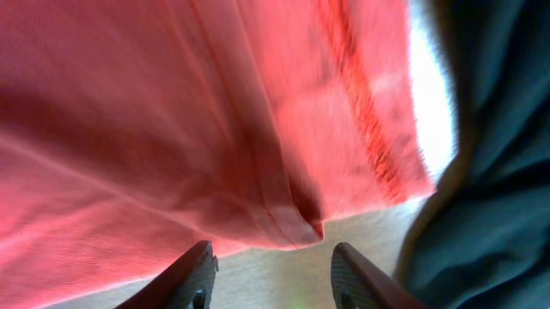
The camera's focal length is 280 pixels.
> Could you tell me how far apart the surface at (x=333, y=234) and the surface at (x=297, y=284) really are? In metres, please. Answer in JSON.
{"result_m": 0.050}
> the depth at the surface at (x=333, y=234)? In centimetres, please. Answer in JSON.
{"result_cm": 11.7}
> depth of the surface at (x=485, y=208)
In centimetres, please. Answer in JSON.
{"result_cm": 9.3}
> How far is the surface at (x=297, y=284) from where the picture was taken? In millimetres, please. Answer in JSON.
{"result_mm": 149}
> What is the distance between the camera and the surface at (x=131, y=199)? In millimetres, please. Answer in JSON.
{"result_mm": 98}
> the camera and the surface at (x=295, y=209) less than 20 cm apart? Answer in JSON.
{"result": true}
